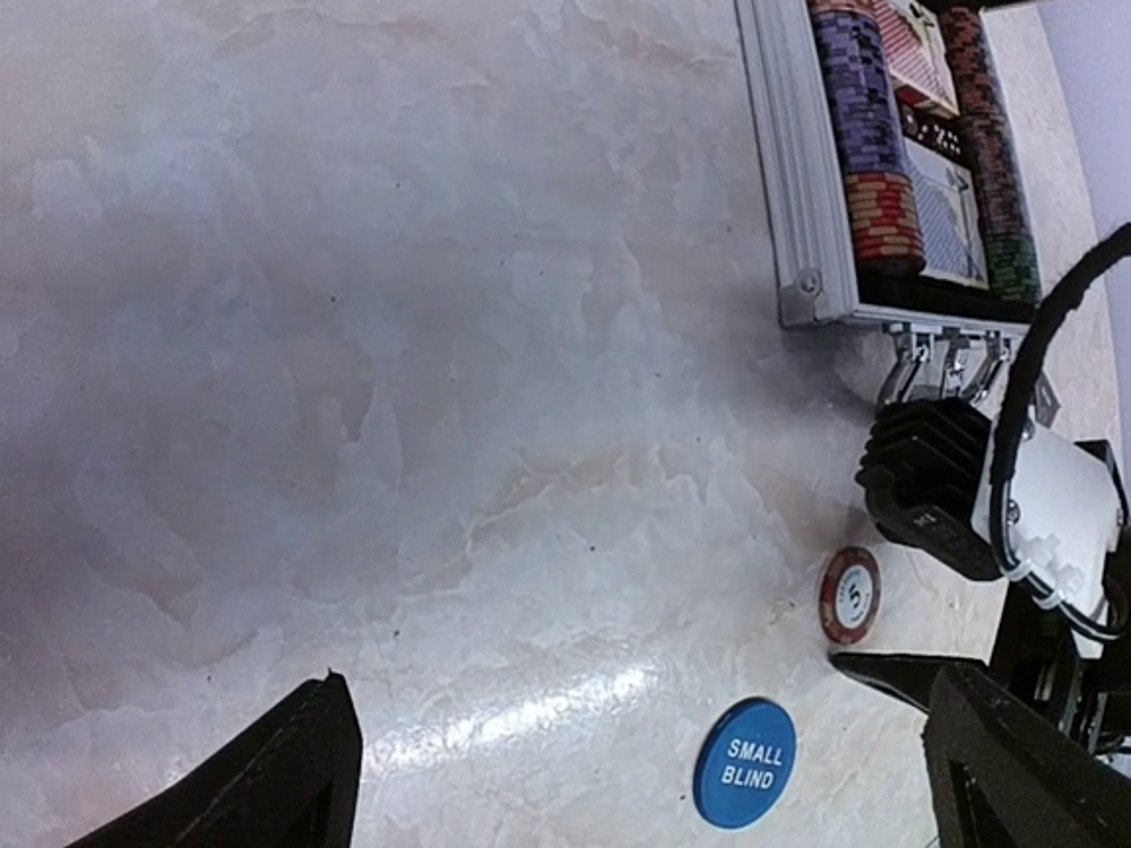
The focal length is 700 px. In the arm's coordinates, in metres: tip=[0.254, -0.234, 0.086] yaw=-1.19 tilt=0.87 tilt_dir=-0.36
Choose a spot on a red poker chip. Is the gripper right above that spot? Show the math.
Red poker chip: at (853, 582)
Spot straight below the gripper: (430, 628)
Offset right in the image ≈ 0.173 m
Offset up in the image ≈ -0.008 m (as if seen from straight overhead; perspective puts the point's pixel above the landing spot)
Image right, in the arm's axes = (cos(yaw), sin(yaw)) = (cos(-1.19), sin(-1.19)) = (0.372, -0.928)
Image up, in the arm's axes = (-sin(yaw), cos(yaw)) = (0.928, 0.372)
Move = offset right * image right + offset up * image up = 0.173 * (0.372, -0.928) + (-0.008) * (0.928, 0.372) = (0.057, -0.164) m
Target = tip + move = (0.254, -0.234) + (0.057, -0.164) = (0.311, -0.398) m
Length of the move = sqrt(0.057^2 + (-0.164)^2) = 0.174 m
Lined up (within 0.02 m)? 0.174 >= 0.02, so no
